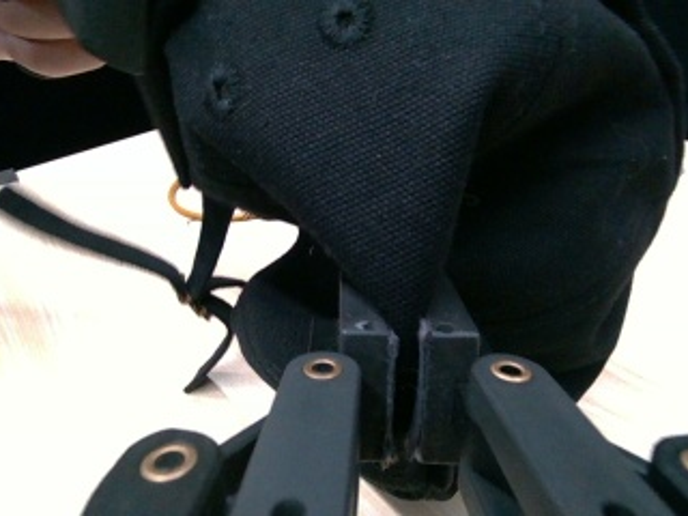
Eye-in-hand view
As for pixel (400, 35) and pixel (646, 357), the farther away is pixel (646, 357).
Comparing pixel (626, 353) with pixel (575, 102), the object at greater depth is pixel (626, 353).
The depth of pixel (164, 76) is nine centimetres.
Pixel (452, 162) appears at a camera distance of seven centimetres.
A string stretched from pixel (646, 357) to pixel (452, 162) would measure twenty-one centimetres.
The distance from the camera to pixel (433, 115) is seven centimetres.
